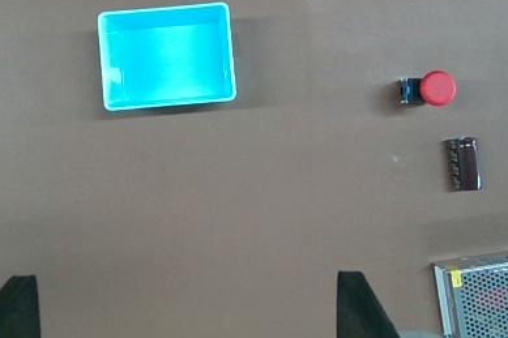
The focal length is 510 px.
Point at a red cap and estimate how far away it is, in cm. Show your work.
Location: (436, 89)
Edges: (420, 84), (455, 91)
Size in pixels = √((455 − 420)² + (91 − 84)²) = 36 px
Real size ≈ 3.9 cm
Depth = focal length × real size / size in pixels = 510 × 3.9 / 36 = 55.2 cm
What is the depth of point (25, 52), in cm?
62.1
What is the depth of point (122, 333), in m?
0.608
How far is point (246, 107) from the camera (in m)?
0.620
